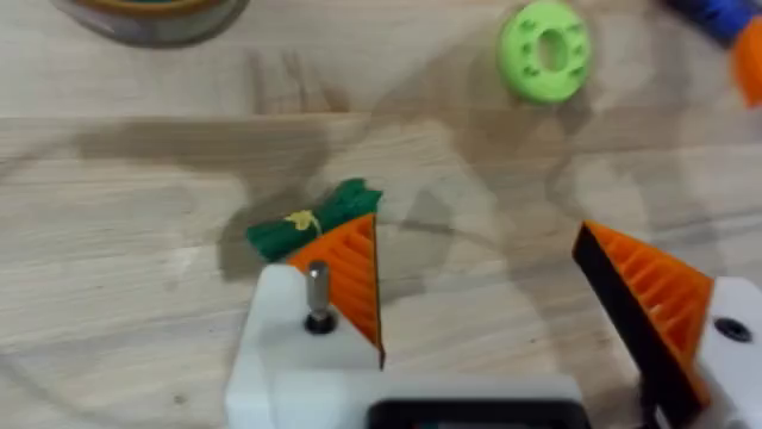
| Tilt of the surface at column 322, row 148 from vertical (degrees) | 90 |
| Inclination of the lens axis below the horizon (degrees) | 68 |
